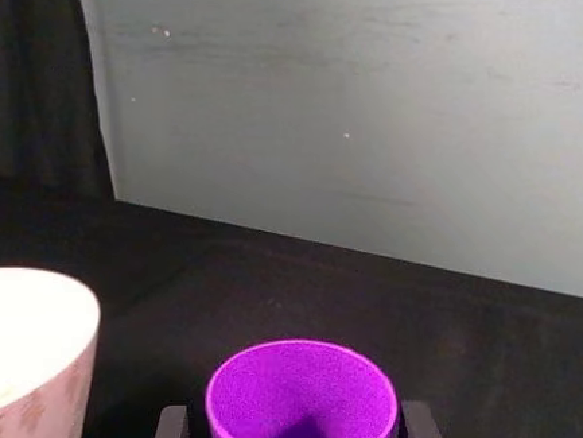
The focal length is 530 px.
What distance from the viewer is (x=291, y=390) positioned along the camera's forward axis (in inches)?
8.18

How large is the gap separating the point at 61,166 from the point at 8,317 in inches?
27.67

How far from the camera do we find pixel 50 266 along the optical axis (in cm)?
45.5

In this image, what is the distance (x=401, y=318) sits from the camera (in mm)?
383

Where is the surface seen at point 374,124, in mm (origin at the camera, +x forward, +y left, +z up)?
(747, -115, 131)

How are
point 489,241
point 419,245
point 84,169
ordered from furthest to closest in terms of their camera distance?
point 84,169 > point 419,245 > point 489,241

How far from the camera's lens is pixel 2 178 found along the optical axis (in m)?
0.69

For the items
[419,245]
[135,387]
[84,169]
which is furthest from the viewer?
[84,169]

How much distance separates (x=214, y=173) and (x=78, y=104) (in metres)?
0.26

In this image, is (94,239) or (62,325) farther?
(94,239)

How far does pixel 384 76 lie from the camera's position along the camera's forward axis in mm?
721

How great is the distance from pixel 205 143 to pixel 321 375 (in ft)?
2.38

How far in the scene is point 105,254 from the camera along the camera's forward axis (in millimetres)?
477

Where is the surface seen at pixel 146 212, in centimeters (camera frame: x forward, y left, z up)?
(57.0, 15.9, 0.7)

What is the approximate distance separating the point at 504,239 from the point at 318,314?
428 mm

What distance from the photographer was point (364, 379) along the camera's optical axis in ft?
0.63

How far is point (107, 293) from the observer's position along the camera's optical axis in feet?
1.35

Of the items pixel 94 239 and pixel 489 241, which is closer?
pixel 94 239

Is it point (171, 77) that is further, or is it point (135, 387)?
point (171, 77)

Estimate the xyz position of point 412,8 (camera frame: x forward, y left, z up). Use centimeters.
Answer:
(68.0, -15.2, 26.5)

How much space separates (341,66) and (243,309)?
461 millimetres

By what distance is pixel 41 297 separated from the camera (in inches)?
10.70

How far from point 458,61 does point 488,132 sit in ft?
0.32
